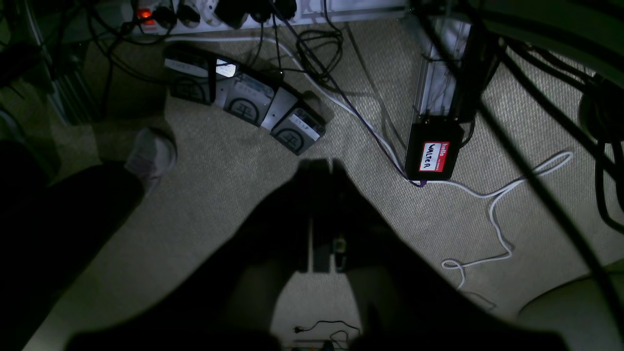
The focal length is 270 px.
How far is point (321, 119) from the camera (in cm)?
56.2
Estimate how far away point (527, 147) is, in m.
0.557
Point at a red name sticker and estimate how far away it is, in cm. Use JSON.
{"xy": [436, 147], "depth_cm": 53.7}
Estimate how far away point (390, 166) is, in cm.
62.4
